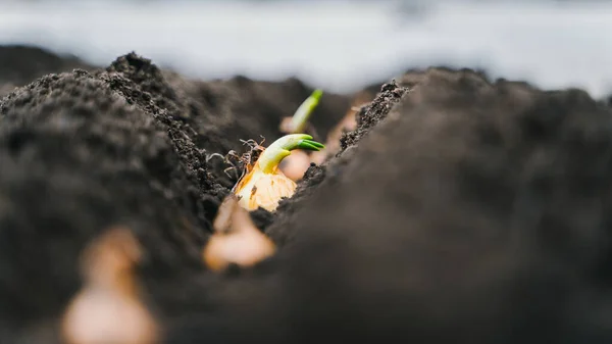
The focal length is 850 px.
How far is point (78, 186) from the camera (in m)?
0.239
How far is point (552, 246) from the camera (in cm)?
23.3
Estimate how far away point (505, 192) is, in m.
0.237
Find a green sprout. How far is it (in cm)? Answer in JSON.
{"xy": [286, 150], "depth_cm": 36.1}
